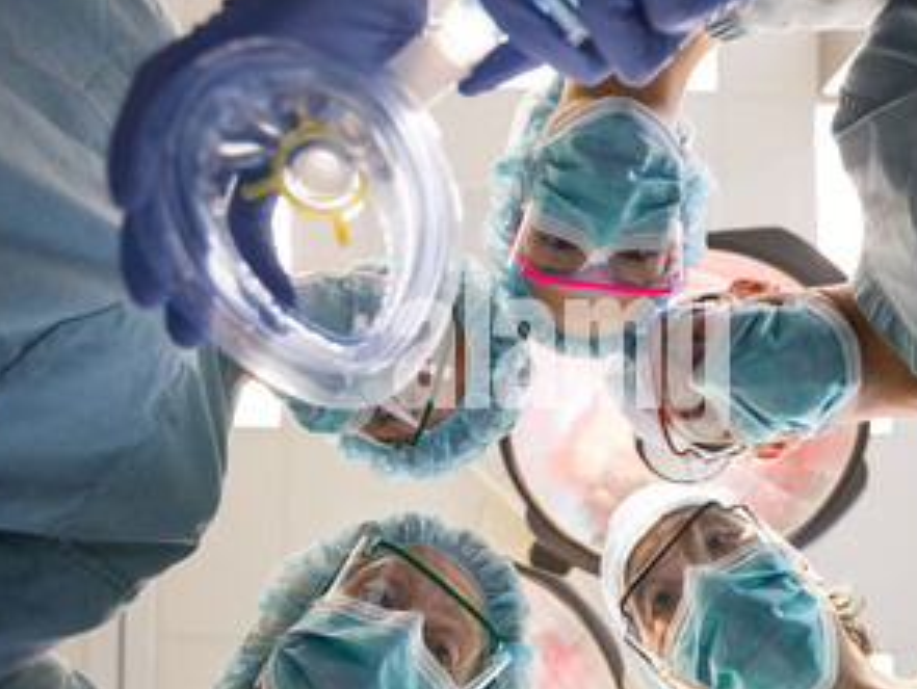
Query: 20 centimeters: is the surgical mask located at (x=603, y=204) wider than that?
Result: no
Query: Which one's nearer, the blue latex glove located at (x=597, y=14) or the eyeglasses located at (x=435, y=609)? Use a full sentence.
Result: Out of the blue latex glove located at (x=597, y=14) and the eyeglasses located at (x=435, y=609), closest to the camera is the blue latex glove.
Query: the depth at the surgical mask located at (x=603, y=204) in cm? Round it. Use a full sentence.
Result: Seen from the camera, the surgical mask located at (x=603, y=204) lies at a depth of 73 centimeters.
